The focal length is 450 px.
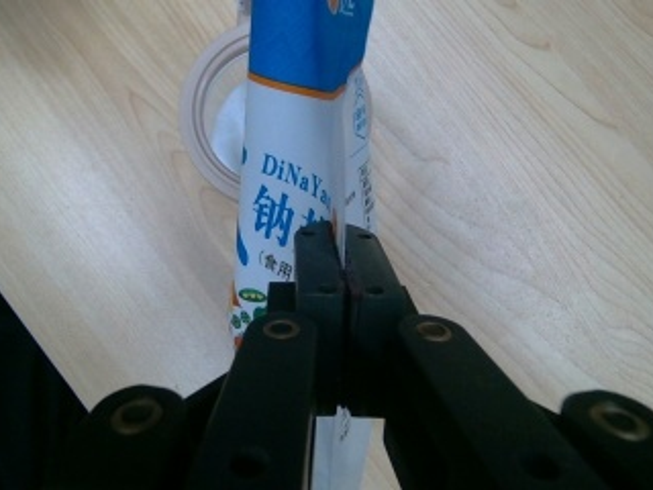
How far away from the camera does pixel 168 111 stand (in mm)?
268

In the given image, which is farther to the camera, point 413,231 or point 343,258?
point 413,231

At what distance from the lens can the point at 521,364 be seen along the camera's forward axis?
0.276 meters

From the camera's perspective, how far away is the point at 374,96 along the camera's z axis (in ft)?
0.906

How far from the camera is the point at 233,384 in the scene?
0.060m

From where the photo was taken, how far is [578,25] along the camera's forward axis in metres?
0.285

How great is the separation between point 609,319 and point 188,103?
0.270m

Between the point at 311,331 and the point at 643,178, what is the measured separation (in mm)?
293

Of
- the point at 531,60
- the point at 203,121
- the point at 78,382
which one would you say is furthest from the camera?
the point at 531,60

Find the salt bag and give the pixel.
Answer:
[303, 154]

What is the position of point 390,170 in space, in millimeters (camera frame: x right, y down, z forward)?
(39, -46, 275)

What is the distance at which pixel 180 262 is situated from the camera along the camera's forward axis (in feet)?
0.872

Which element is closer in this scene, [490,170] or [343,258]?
[343,258]

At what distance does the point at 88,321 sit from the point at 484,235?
9.75 inches

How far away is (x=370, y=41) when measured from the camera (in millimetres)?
277

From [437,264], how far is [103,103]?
23.0cm

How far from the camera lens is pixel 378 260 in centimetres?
9.5

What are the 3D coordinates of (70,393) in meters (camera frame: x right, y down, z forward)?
(-0.189, 0.109, 0.313)
